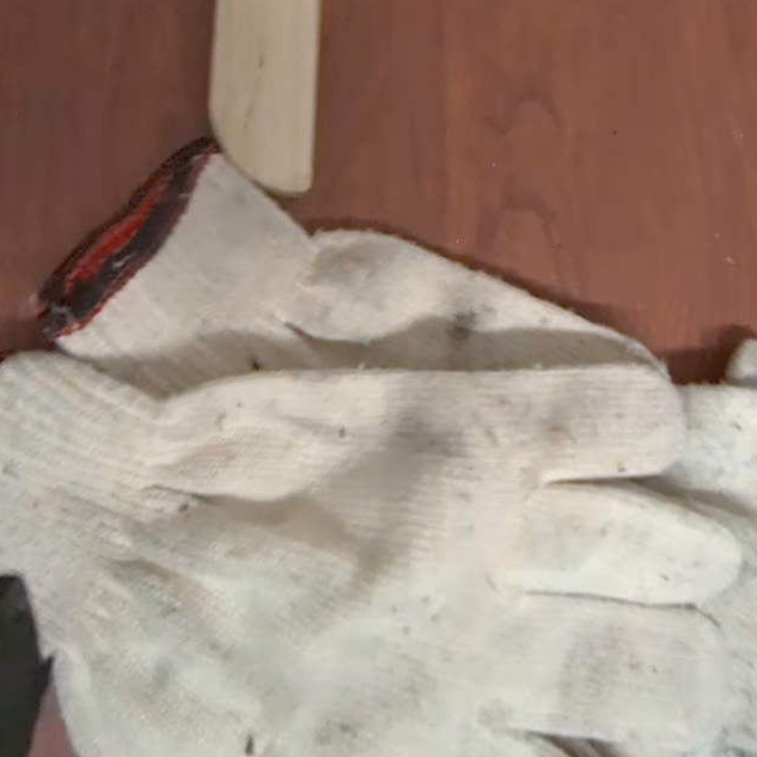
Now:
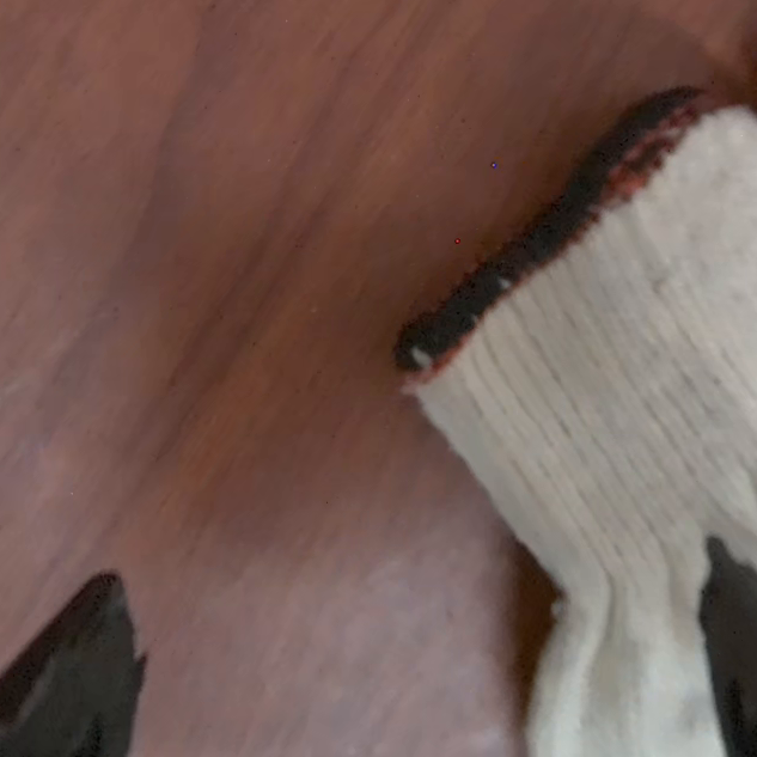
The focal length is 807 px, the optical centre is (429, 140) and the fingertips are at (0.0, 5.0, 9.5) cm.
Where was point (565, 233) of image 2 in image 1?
out of view
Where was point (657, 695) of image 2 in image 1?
[124, 677]
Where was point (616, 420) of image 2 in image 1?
[42, 551]
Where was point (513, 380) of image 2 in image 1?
out of view
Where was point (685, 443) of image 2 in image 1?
[79, 539]
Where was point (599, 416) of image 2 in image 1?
[33, 555]
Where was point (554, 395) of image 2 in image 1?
[2, 559]
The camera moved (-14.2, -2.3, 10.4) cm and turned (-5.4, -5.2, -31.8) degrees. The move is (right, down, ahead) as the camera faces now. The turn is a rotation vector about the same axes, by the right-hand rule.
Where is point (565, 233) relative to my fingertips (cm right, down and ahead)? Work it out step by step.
In image 1: out of view, so can't triangulate
Depth by eye ≈ 11.8 cm
Right of the camera = (x − centre x) × depth / focal length = (565 − 429) × 11.8 / 807 = 2.0 cm
Down from the camera = (y − centre y) × depth / focal length = (233 − 140) × 11.8 / 807 = 1.4 cm
From the fingertips = (right, down, depth) − fingertips = (2.0, 1.4, 11.8) − (0.0, 5.0, 9.5) = (2.0, -3.6, 2.3) cm
Between the fingers? no
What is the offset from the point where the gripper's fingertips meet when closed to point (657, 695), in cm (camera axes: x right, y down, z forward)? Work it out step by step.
In image 1: (124, 677)
Lens distortion: small
Corrected for the turn = (124, 677) rotated by (5.4, 5.2, 31.8) degrees = (18, 361)
Parallax in x = 18 − 657 = -639 px
Pixels from centre = 18 − 429 = -411 px
Depth = (focal length × move right − pixels from centre × move ahead) / parallax = (807 × (-14.2) − (-411) × 10.4) / (-639) = (-11459.4 − (-4274.4)) / (-639) = -7185 / (-639) = 11.2 cm
Right of the camera ≈ 3.2 cm
Down from the camera ≈ 7.2 cm
From the fingertips = (right, down, depth) − fingertips = (3.2, 7.2, 11.2) − (0.0, 5.0, 9.5) = (3.2, 2.2, 1.7) cm
Between the fingers? no
